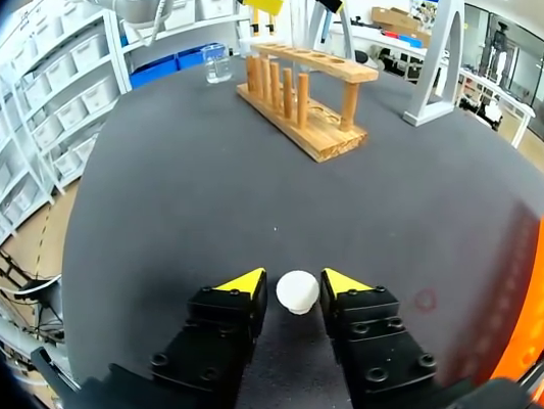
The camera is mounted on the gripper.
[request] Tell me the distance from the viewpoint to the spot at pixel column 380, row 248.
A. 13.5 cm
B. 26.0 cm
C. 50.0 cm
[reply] A.
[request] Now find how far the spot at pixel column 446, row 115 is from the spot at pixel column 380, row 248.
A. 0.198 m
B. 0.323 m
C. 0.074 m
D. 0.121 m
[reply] B.
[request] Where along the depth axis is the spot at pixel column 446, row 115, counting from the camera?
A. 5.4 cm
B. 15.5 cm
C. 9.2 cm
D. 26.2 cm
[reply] D.
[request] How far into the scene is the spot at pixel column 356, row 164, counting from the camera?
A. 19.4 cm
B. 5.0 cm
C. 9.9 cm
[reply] A.
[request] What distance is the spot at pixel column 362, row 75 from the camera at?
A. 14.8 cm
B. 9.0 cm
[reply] A.
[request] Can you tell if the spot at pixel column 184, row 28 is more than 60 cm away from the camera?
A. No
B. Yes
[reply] B.
